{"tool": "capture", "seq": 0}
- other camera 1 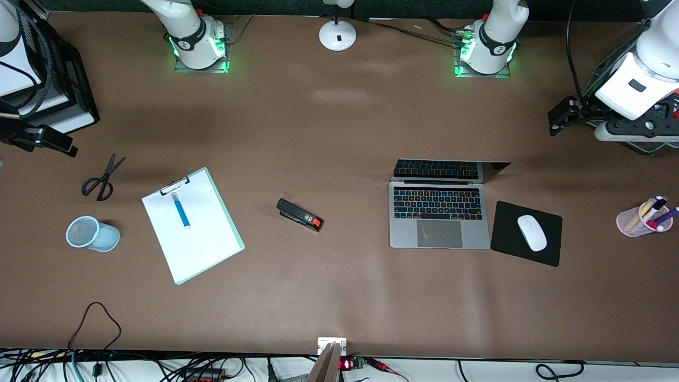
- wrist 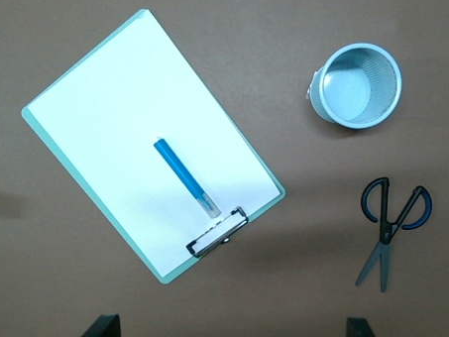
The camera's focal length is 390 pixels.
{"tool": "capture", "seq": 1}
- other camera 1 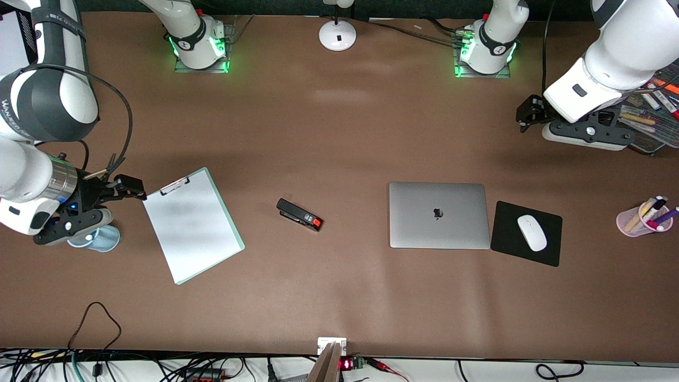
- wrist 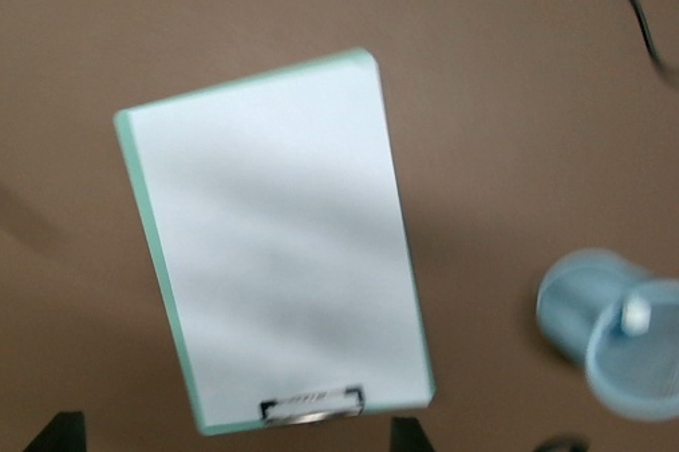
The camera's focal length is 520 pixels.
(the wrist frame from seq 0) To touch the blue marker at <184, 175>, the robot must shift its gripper 89 mm left, 35 mm up and 356 mm forward.
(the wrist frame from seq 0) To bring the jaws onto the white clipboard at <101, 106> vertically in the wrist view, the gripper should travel 128 mm up.
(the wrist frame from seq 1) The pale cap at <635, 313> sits 285 mm from the gripper's fingertips.
